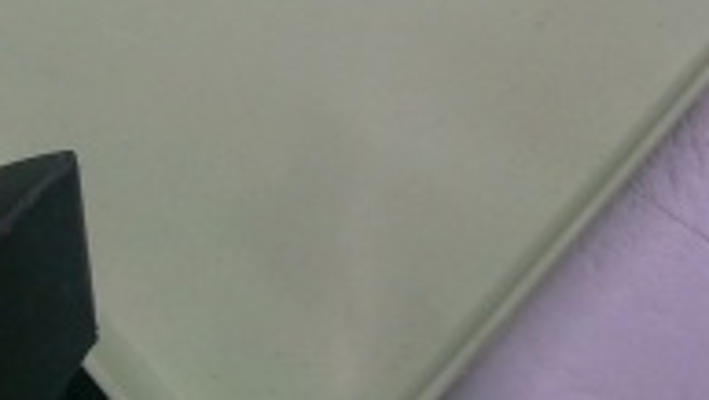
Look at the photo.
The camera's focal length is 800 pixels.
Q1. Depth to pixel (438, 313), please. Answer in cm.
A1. 18.1

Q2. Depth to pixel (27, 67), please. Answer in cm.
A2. 23.7

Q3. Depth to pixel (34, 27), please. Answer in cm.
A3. 24.3

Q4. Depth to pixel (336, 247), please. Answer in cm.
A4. 19.3

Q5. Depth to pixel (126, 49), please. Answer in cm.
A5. 23.3

